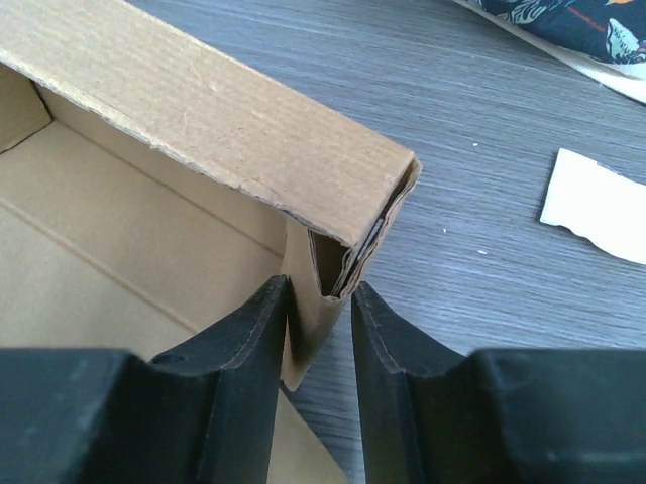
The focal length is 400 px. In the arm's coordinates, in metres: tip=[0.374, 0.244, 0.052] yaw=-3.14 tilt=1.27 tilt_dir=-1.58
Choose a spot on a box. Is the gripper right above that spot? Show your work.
Box: at (172, 178)
Going straight down, the gripper lands at: (317, 289)
Offset right in the image: about -0.071 m
Offset up in the image: about 0.060 m
Image right, in the arm's axes = (cos(yaw), sin(yaw)) = (cos(-3.14), sin(-3.14)) = (-1.000, -0.002)
Image up, in the arm's axes = (-sin(yaw), cos(yaw)) = (0.002, -1.000)
Move = offset right * image right + offset up * image up = -0.071 * (-1.000, -0.002) + 0.060 * (0.002, -1.000) = (0.071, -0.060) m
Target = tip + move = (0.374, 0.244) + (0.071, -0.060) = (0.445, 0.184) m
Length of the move = sqrt(0.071^2 + (-0.060)^2) = 0.093 m
Lined up (within 0.02 m)? 0.093 >= 0.02, so no
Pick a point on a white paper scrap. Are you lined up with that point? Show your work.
White paper scrap: at (590, 201)
Going straight down, the gripper lands at: (317, 289)
Offset right in the image: about 0.146 m
Offset up in the image: about 0.061 m
Image right, in the arm's axes = (cos(yaw), sin(yaw)) = (cos(-3.14), sin(-3.14)) = (-1.000, -0.002)
Image up, in the arm's axes = (-sin(yaw), cos(yaw)) = (0.002, -1.000)
Move = offset right * image right + offset up * image up = 0.146 * (-1.000, -0.002) + 0.061 * (0.002, -1.000) = (-0.146, -0.061) m
Target = tip + move = (0.374, 0.244) + (-0.146, -0.061) = (0.228, 0.183) m
Length of the move = sqrt((-0.146)^2 + (-0.061)^2) = 0.158 m
Lined up (within 0.02 m)? 0.158 >= 0.02, so no
